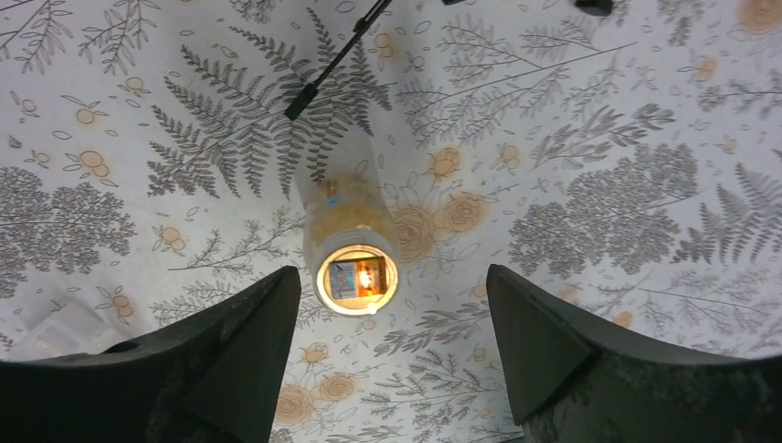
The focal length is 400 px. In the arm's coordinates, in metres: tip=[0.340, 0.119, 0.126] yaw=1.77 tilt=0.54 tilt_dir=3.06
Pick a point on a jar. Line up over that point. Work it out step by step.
Jar: at (351, 239)
Where the gripper would land: (382, 244)
Error right in the image ≈ -0.014 m
Error up in the image ≈ 0.003 m
Image right, in the arm's axes = (cos(yaw), sin(yaw)) = (cos(1.77), sin(1.77)) = (-0.198, 0.980)
Image up, in the arm's axes = (-sin(yaw), cos(yaw)) = (-0.980, -0.198)
Move = error right × image right + error up × image up = -0.014 × (-0.198, 0.980) + 0.003 × (-0.980, -0.198) = (0.000, -0.014) m
Goal = tip + move = (0.340, 0.119) + (0.000, -0.014) = (0.340, 0.105) m
Length of the move = √(0.000² + (-0.014)²) = 0.014 m
Lined up before the move (within 0.02 m)? 0.014 < 0.02, so yes
